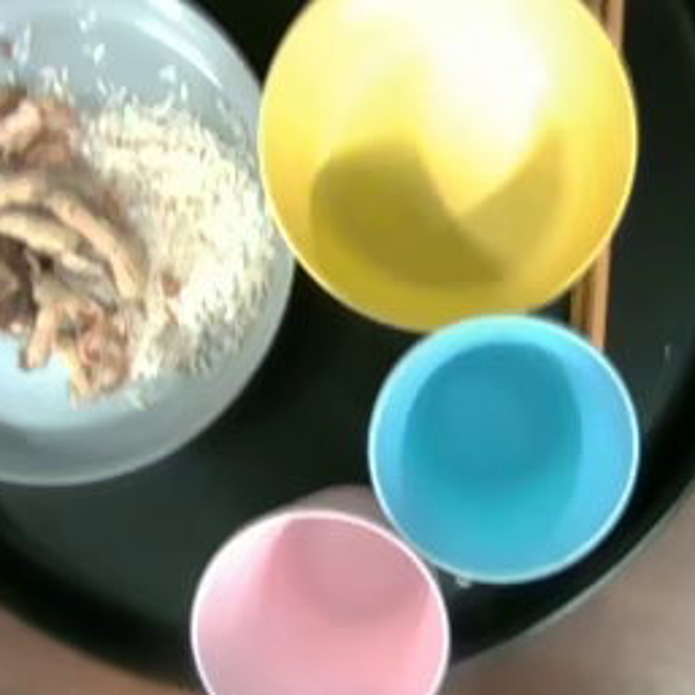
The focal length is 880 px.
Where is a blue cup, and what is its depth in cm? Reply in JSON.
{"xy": [504, 425], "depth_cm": 33.4}
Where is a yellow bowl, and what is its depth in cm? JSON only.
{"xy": [450, 123], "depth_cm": 32.2}
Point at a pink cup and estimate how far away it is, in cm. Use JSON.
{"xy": [317, 626], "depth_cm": 32.0}
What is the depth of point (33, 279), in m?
0.311
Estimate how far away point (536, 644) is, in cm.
34.8
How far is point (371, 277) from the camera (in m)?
0.320
